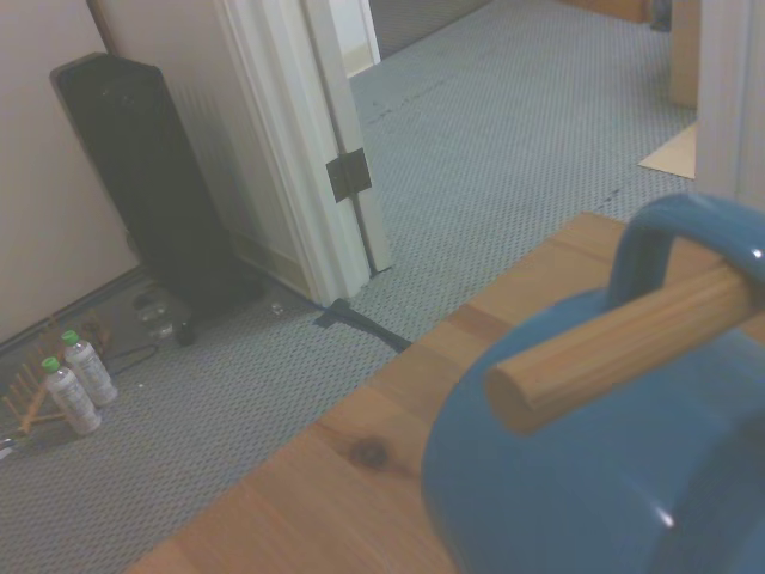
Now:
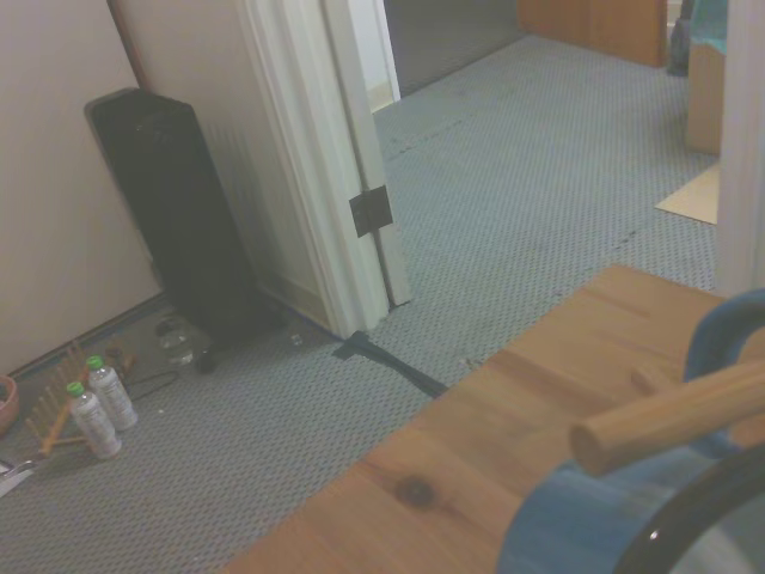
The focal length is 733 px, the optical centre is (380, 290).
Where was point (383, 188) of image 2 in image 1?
[360, 151]
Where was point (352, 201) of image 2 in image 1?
[328, 165]
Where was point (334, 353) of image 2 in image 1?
[315, 321]
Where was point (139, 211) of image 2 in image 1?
[110, 181]
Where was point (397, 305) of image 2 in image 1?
[378, 271]
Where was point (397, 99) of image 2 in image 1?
[377, 62]
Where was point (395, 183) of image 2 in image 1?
[375, 148]
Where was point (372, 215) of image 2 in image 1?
[350, 180]
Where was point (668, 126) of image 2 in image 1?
[651, 82]
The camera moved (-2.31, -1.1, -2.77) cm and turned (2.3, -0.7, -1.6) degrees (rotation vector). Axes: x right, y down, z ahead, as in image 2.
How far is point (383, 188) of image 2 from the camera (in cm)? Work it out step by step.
In image 1: (360, 151)
Lens distortion: small
Corrected for the turn = (360, 151) rotated by (-2.3, 0.7, 1.6) degrees = (373, 181)
Disparity in x = 373 - 383 = -10 px
Pixels from centre = 373 - 380 = -7 px
Depth = (focal length * move right - pixels from centre * move ahead) / disparity = (733 * (-2.31) - (-7) * (-2.77)) / (-10) = (-1693.23 - 19.39) / (-10) = -1712.62 / (-10) = 171.3 cm
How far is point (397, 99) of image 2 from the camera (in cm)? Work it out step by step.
In image 1: (377, 62)
Lens distortion: small
Corrected for the turn = (377, 62) rotated by (-2.3, 0.7, 1.6) degrees = (392, 94)
Disparity in x = 392 - 397 = -5 px, too small to triangulate
Estimated depth ≈ 313.3 cm
